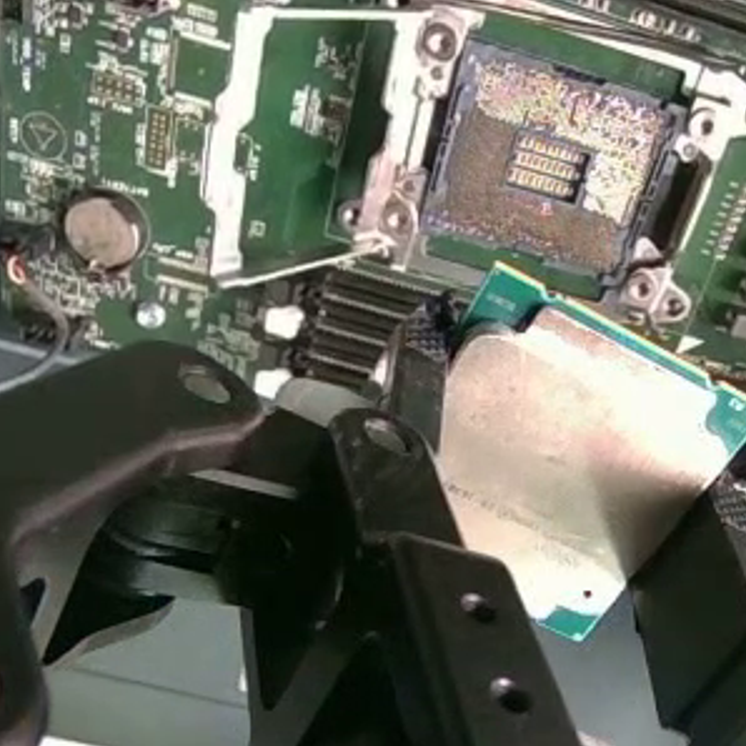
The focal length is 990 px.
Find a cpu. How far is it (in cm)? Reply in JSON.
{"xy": [577, 436], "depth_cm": 14.4}
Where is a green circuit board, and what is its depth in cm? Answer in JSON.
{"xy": [173, 61], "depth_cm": 25.2}
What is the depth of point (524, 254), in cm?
27.8
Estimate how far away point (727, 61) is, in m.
0.25
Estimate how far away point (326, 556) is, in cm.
10.6
